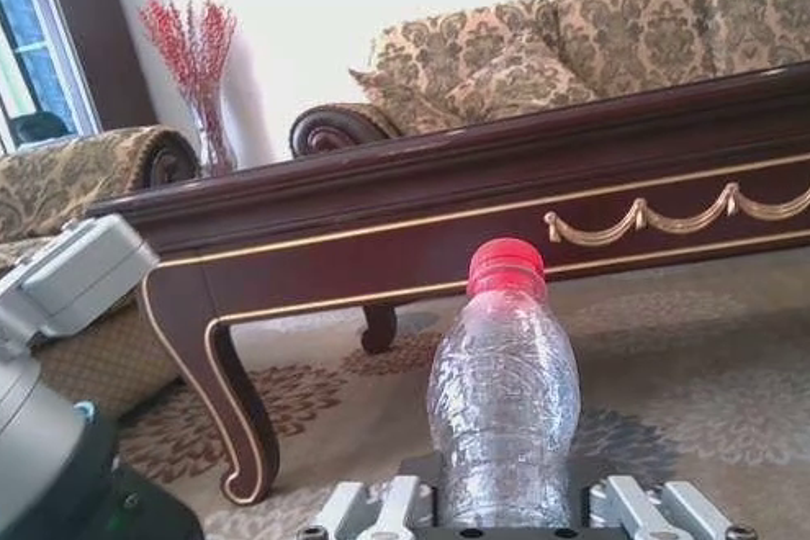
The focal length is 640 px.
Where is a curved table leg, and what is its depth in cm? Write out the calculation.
Position in the image: (175, 297)
Edges: (165, 269), (264, 497)
Span in the image = √((264 − 165)² + (497 − 269)²) = 249 px
True span ≈ 39.1 cm
Depth = focal length × true span / span in the image = 640 × 39.1 / 249 = 100.5 cm
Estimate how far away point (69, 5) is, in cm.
255.5
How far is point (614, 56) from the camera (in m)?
2.325
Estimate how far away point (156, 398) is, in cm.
162.1
